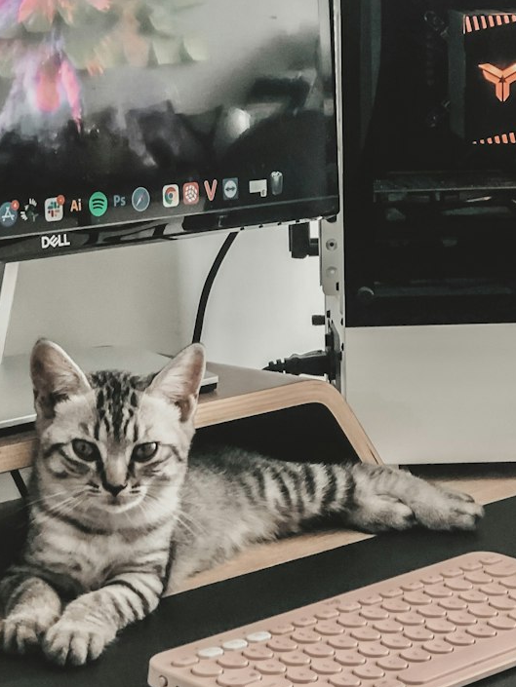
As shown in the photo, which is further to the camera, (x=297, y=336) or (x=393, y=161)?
(x=297, y=336)

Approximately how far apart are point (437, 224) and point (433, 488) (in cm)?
25

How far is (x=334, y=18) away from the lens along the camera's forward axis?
1.20m

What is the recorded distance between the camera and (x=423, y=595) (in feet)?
2.94

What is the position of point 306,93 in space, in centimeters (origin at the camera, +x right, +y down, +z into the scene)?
(4, -21, 118)

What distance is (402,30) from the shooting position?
1203 mm

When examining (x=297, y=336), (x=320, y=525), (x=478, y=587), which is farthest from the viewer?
(x=297, y=336)

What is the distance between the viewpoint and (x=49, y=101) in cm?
103

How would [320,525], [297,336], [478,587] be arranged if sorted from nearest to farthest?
[478,587], [320,525], [297,336]

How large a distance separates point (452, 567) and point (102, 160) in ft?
1.28

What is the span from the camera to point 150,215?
3.61 feet

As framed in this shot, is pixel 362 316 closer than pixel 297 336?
Yes

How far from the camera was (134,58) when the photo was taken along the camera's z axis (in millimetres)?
1073

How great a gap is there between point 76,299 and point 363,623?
57cm

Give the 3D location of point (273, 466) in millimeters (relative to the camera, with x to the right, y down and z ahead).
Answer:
(12, 97, 1137)

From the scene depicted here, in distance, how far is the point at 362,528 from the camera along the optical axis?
3.59 ft

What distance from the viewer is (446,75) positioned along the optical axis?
1211 millimetres

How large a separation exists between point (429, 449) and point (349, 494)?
0.49 ft

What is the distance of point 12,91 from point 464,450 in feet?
1.64

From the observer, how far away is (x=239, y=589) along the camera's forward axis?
0.97 meters

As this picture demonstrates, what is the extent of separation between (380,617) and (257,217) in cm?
41

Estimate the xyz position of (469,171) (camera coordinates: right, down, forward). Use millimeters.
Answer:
(181, -147, 1219)

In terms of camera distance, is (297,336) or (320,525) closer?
(320,525)
